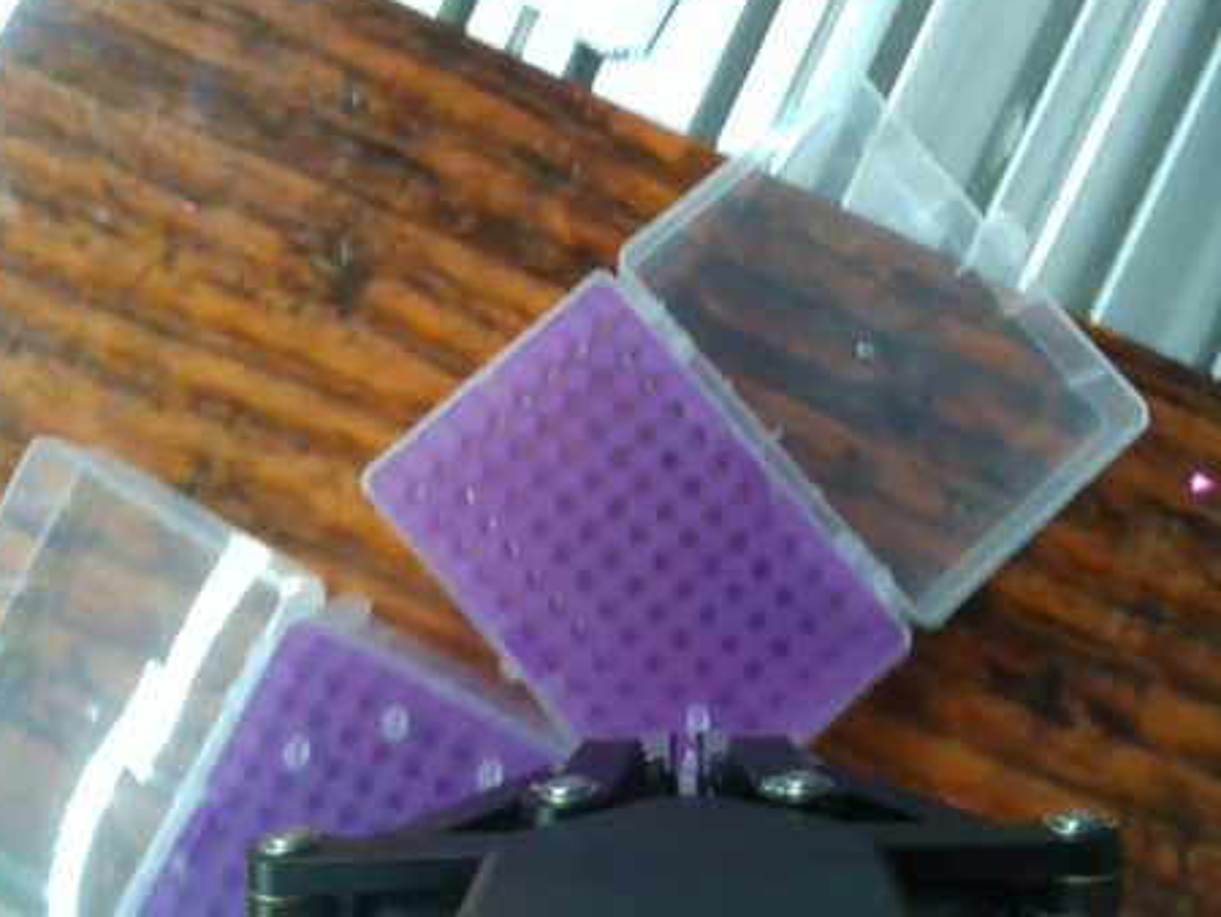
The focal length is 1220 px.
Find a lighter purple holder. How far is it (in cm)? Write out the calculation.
Location: (630, 554)
Edges: (510, 670), (757, 459)
Size in the image = sqrt((757 - 510)^2 + (670 - 459)^2) = 325 px
Actual size ≈ 8.1 cm
Depth = focal length * actual size / size in the image = 1220 * 8.1 / 325 = 30.4 cm
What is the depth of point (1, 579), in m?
0.35
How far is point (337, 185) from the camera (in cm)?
35.3
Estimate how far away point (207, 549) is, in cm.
35.0
